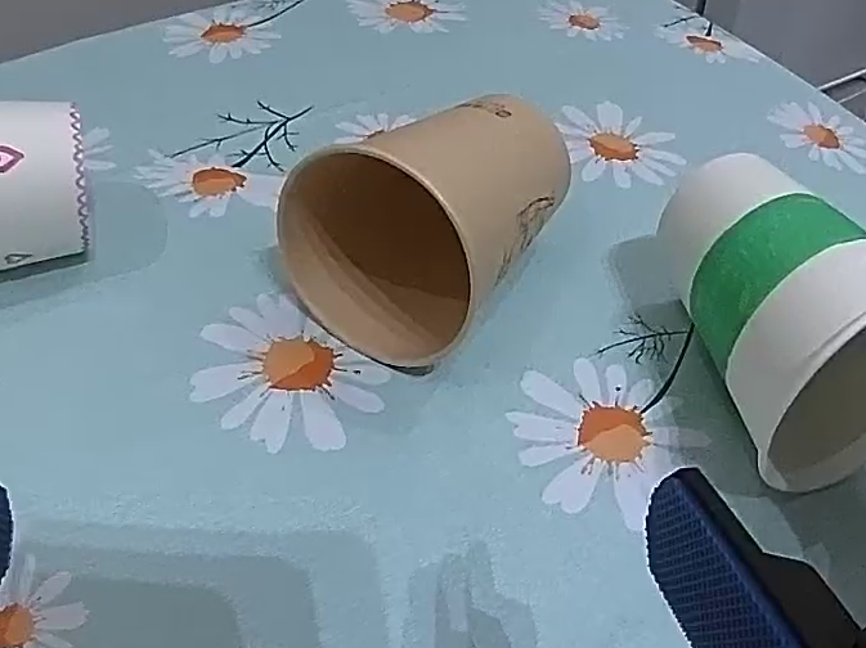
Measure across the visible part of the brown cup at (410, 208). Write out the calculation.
Real size ≈ 9.5 cm
Edge pixels: (323, 326), (494, 96)
Size in pixels = √((494 − 323)² + (326 − 96)²) = 287 px
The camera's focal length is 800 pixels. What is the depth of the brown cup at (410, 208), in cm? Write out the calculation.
Distance from the camera = focal length × real size ÷ size in pixels = 800 × 9.5 ÷ 287 = 26.5 cm
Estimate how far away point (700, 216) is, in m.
0.229
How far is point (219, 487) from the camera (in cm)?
21.3
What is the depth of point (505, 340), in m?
0.255
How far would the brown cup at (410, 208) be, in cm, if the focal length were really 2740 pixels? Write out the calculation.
Distance from the camera = focal length × real size ÷ size in pixels = 2740 × 9.5 ÷ 287 = 90.7 cm
